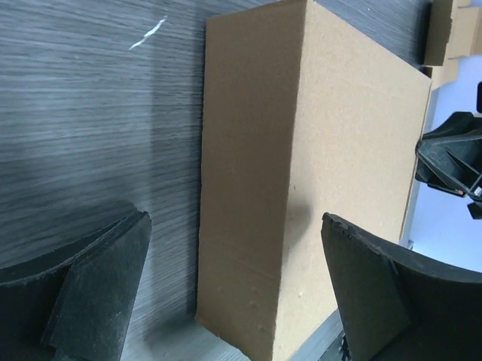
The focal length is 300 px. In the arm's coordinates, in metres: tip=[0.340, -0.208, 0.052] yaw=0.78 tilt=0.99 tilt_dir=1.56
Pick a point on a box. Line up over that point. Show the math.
Box: pixel (315, 112)
Spot straight below the gripper: (235, 218)
Error right in the picture ≈ 0.024 m
Error up in the picture ≈ 0.052 m
Picture right, in the arm's axes = (cos(yaw), sin(yaw)) = (cos(0.78), sin(0.78)) = (0.711, 0.703)
Picture up, in the arm's axes = (-sin(yaw), cos(yaw)) = (-0.703, 0.711)
Move = error right × picture right + error up × picture up = 0.024 × (0.711, 0.703) + 0.052 × (-0.703, 0.711) = (-0.019, 0.054) m
Goal = tip + move = (0.340, -0.208) + (-0.019, 0.054) = (0.321, -0.154) m
Distance to move = √((-0.019)² + 0.054²) = 0.057 m
Lined up already (within 0.02 m)? 0.057 ≥ 0.02, so no
